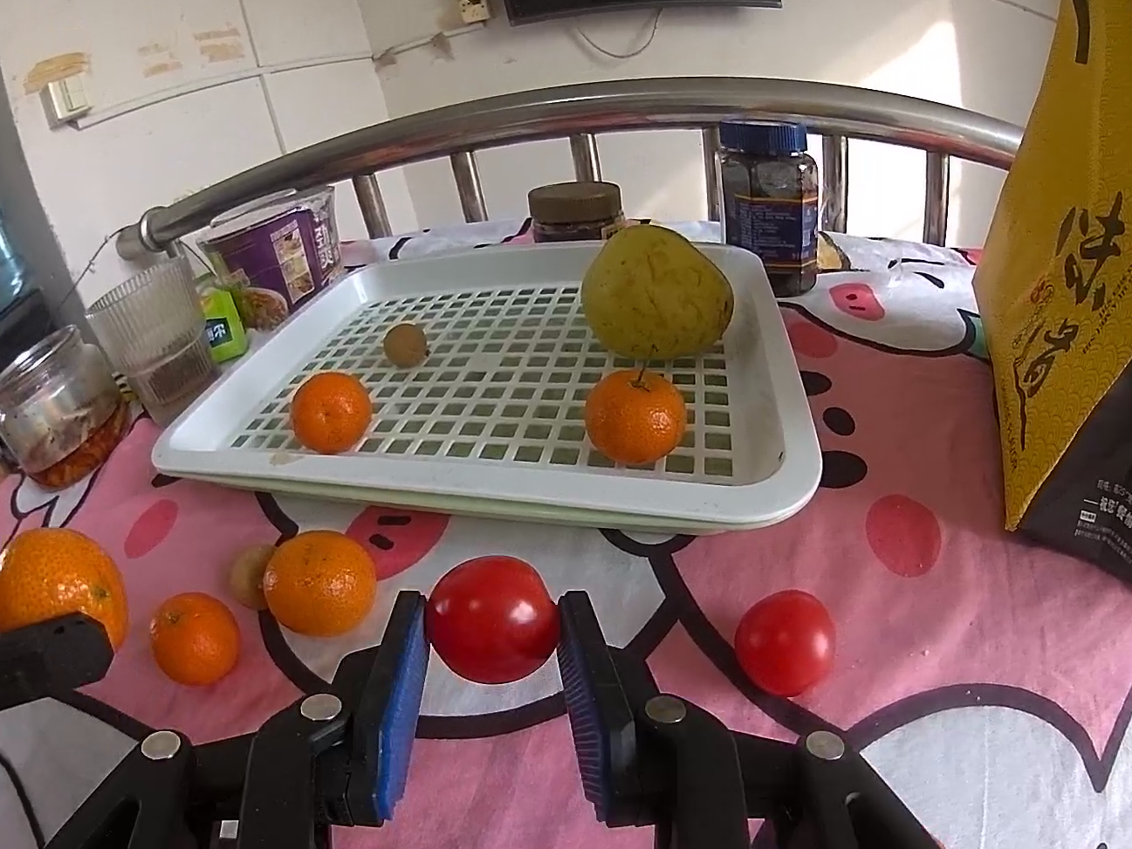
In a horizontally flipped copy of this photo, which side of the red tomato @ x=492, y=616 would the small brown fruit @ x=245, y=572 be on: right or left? Right.
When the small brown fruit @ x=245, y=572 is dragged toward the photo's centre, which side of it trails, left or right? Left.
